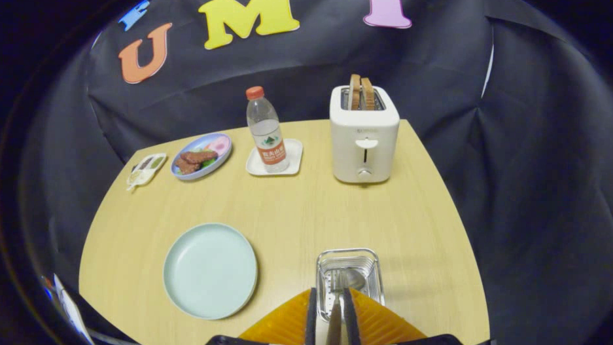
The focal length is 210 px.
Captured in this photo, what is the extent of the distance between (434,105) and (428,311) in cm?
79.4

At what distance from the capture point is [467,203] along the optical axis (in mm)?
712

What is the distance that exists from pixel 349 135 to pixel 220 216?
0.33 metres

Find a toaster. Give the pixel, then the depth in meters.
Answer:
(364, 135), 0.337 meters

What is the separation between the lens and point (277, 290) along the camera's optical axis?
0.943 ft

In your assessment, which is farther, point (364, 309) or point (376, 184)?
point (376, 184)

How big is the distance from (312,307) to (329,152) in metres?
0.47

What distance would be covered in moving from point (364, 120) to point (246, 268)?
1.146 ft

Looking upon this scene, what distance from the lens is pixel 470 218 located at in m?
0.69

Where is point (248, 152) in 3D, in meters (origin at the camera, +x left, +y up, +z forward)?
(0.165, 0.067, 0.587)

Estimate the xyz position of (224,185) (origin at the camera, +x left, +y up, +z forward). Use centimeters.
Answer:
(20.4, -3.1, 49.7)

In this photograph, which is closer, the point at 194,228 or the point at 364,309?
the point at 364,309

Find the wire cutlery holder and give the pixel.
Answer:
[349, 274]

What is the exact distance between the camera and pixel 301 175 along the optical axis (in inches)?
18.98

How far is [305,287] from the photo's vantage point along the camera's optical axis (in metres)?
0.29

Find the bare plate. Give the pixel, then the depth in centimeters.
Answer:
(210, 271), 31.9 centimeters

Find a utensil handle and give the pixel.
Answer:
(333, 336)

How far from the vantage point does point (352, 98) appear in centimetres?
38.1

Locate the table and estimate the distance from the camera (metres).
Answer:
[301, 203], 0.421 metres

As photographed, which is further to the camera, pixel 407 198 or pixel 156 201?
pixel 156 201

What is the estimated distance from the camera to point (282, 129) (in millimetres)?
657

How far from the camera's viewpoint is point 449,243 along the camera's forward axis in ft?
0.96
